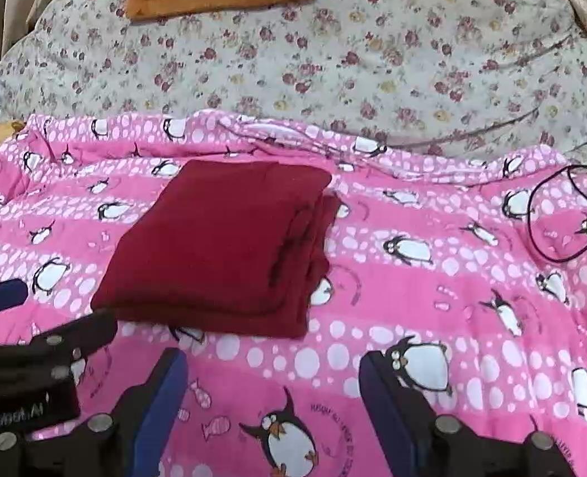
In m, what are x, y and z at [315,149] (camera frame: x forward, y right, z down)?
(0.520, 0.035, -0.138)

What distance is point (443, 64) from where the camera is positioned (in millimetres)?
501

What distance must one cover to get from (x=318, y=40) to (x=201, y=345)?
531mm

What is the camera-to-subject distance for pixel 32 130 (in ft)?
2.007

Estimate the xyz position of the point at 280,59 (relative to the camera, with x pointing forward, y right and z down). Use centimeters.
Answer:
(55.0, -1.8, -31.8)

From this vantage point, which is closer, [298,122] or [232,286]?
[232,286]

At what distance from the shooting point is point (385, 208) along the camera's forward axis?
0.419 m

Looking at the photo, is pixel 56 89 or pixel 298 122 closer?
pixel 298 122

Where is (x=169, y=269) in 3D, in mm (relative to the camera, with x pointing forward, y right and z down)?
(264, -100, 24)

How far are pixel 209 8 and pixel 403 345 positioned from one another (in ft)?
2.114

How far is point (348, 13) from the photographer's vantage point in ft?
1.648

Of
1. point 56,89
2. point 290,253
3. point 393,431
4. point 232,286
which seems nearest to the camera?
point 393,431

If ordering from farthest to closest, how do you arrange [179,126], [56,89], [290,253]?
[56,89] > [179,126] > [290,253]

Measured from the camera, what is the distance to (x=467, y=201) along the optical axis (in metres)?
0.439

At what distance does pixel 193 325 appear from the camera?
25.5 cm

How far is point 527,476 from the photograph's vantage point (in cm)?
5.1

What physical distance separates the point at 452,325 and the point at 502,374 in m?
0.061

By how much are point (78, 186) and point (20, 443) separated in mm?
573

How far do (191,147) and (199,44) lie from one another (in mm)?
220

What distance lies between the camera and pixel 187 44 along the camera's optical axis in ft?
1.865

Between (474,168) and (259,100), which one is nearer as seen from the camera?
(474,168)

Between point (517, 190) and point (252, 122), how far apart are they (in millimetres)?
417

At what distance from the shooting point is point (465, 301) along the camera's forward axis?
0.276 m
